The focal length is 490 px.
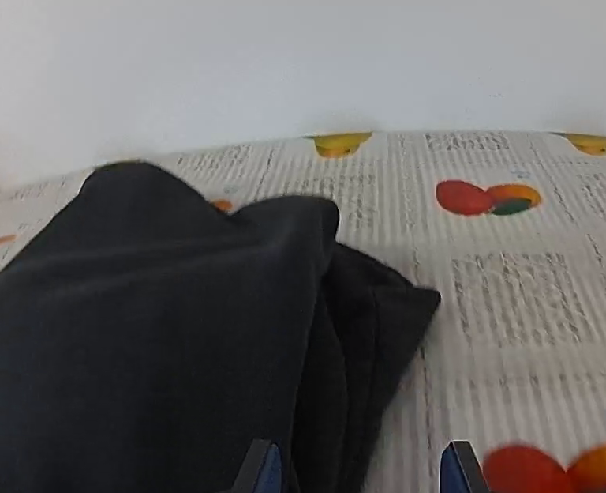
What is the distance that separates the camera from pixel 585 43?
0.389 metres

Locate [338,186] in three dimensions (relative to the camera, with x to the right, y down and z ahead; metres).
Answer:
(0.029, -0.049, 0.399)

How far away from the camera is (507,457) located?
19.6 centimetres

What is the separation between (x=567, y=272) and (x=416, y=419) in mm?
149

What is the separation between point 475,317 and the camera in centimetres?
26.8

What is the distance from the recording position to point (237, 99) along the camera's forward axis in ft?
1.533

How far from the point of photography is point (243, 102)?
1.538 feet

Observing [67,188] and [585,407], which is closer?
[585,407]

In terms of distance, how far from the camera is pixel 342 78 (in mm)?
447

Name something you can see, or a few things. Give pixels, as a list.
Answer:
- folded dark garment [113, 376]

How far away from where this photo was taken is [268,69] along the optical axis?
1.468 feet

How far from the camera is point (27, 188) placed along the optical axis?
0.518m

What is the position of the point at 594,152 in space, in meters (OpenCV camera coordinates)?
(0.275, -0.101, 0.405)

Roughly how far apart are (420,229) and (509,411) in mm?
157

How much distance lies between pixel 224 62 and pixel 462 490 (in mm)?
439

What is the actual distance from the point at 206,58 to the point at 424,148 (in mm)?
225

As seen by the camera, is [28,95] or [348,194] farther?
[28,95]

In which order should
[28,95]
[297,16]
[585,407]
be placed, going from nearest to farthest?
[585,407], [297,16], [28,95]
